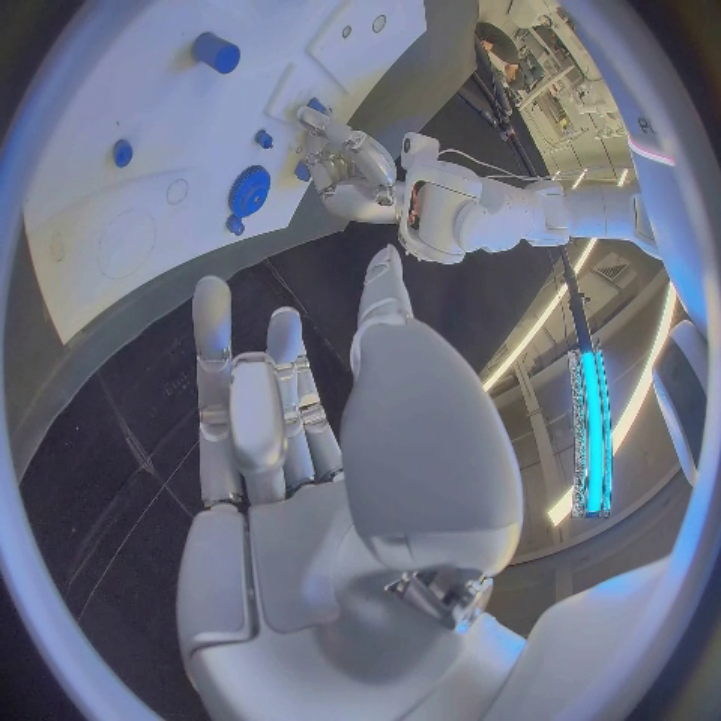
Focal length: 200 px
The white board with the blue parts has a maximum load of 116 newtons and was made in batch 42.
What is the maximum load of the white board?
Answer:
116 newtons
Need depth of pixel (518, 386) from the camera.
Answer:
The distance from the camera to pixel (518, 386) is 238.5 centimetres.
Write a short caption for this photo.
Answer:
Robot hands working near a white board with blue parts.
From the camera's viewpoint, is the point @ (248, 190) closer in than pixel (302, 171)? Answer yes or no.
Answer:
yes
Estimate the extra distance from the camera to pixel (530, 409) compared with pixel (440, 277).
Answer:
The distance from the camera to pixel (530, 409) exceeds that to pixel (440, 277) by 78.7 centimetres.
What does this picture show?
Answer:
A wide-angle view of a robot's pale hand in the foreground, with another robot hand reaching toward blue parts on a white board.
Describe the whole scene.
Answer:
A pale robotic hand with jointed fingers fills the foreground, and a second robot hand touches a white board holding several blue parts, including a round toothed one. The floor below is dark, and the right side shows a cluttered workspace, ceiling lights and a bright cyan strip. The view is curved and framed by a round, pale rim.
